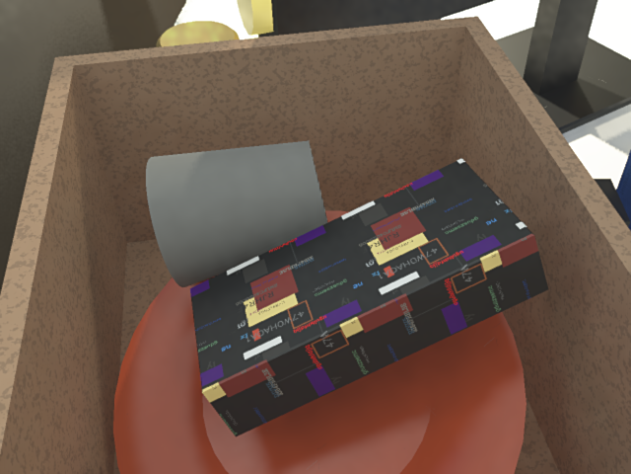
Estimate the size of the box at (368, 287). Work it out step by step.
Real size ≈ 17.1 cm
Endpoints: (199, 368), (518, 217)
Size in pixels = √((518 − 199)² + (368 − 217)²) = 353 px
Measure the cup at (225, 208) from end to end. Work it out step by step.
Real size ≈ 9.3 cm
Endpoints: (152, 225), (319, 187)
Size in pixels = √((319 − 152)² + (225 − 187)²) = 171 px
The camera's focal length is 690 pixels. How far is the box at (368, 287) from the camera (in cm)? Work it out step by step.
Distance = focal length × real size / size in pixels = 690 × 17.1 / 353 = 33.4 cm
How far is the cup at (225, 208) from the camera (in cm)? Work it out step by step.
Distance = focal length × real size / size in pixels = 690 × 9.3 / 171 = 37.5 cm
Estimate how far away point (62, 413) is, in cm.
34.3
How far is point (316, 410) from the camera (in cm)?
39.6
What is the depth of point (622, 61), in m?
0.756
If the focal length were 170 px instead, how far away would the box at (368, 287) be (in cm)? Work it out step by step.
Distance = focal length × real size / size in pixels = 170 × 17.1 / 353 = 8.2 cm
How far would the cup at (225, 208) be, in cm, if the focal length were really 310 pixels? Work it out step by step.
Distance = focal length × real size / size in pixels = 310 × 9.3 / 171 = 16.9 cm
